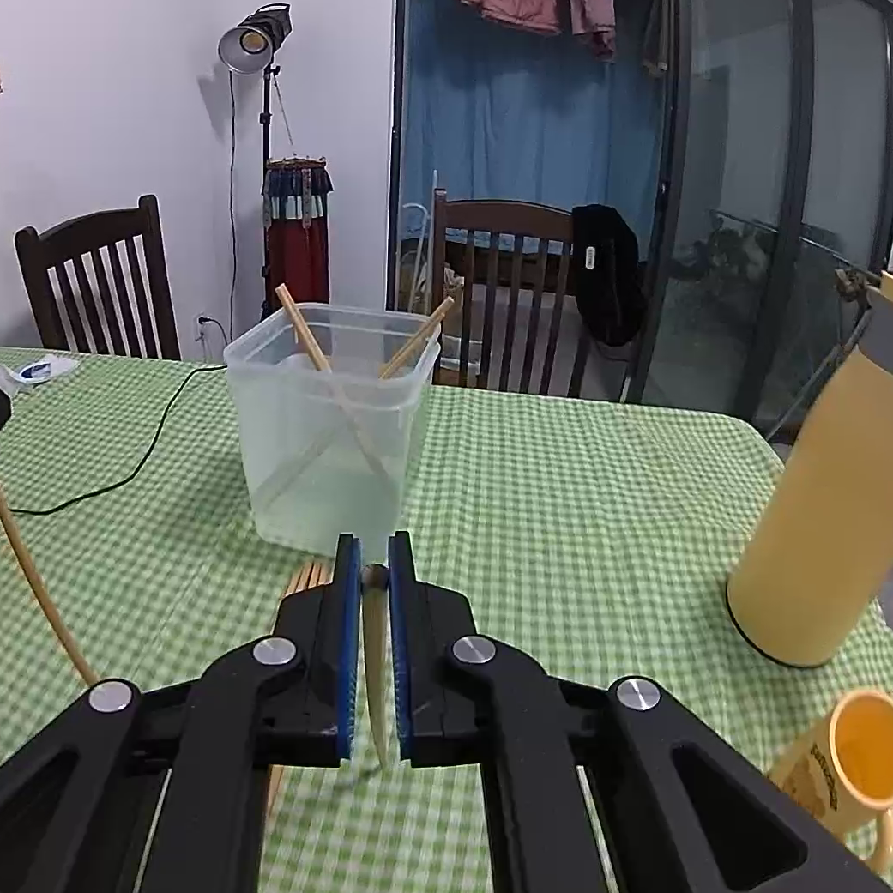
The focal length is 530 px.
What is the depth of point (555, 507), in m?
0.499
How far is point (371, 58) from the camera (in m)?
1.581
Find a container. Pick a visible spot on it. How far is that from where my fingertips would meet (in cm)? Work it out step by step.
Where the fingertips would meet: pixel (379, 559), depth ≈ 12.9 cm
Container: pixel (328, 443), depth ≈ 38.7 cm
Ahead = object depth - fingertip depth = 38.7 - 12.9 = 25.8 cm
Right of the fingertips ≈ -3.5 cm
Down from the fingertips ≈ -1.5 cm
Straight-line distance = √(ahead² + right² + down²) = √(25.8² + (-3.5)² + (-1.5)²) = 26.1 cm
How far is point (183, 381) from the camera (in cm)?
72.5
